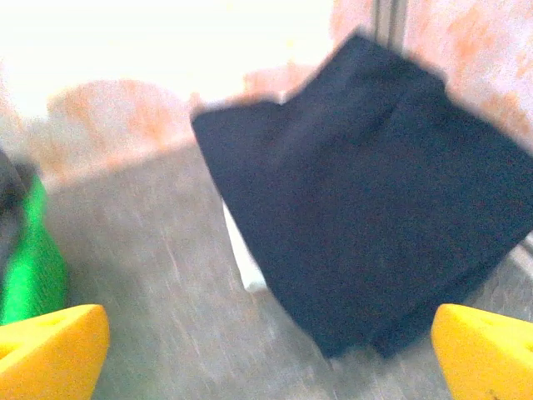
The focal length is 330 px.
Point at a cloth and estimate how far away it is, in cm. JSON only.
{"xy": [376, 200], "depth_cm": 21.7}
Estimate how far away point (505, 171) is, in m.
0.226
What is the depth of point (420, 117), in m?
0.251
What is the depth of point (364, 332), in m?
0.181
